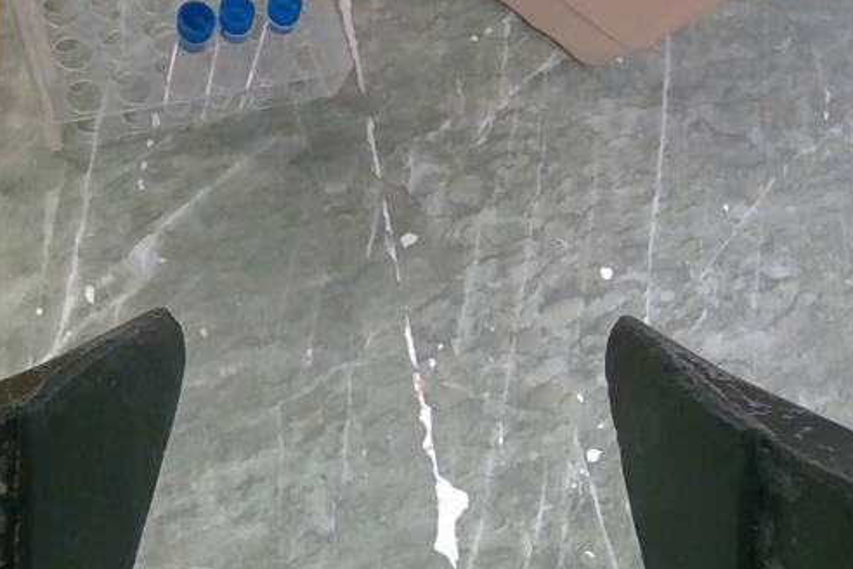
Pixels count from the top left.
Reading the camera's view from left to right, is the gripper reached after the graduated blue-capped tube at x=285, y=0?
Yes
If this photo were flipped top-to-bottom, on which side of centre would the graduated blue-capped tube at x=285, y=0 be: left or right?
Left
